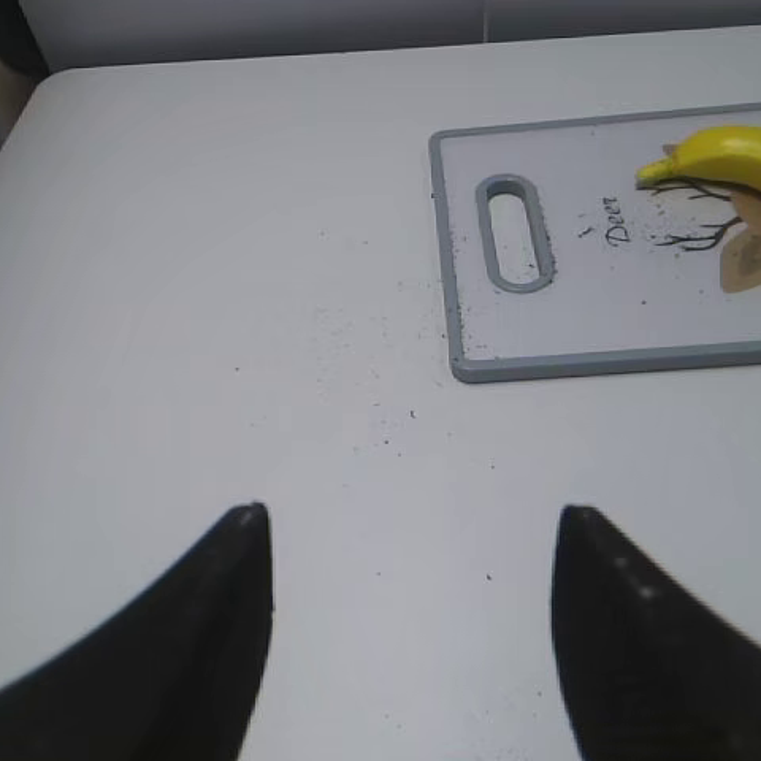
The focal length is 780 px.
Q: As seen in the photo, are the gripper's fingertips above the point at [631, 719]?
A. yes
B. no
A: A
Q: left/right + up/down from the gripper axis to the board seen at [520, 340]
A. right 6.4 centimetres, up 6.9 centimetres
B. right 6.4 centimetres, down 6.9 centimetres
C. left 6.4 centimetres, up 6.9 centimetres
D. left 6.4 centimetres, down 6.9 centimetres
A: B
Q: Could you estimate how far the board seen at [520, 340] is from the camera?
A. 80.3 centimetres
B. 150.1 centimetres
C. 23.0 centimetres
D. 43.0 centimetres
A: D
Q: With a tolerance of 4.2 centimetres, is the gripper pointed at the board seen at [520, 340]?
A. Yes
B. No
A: B
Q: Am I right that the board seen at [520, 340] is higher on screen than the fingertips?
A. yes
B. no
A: A
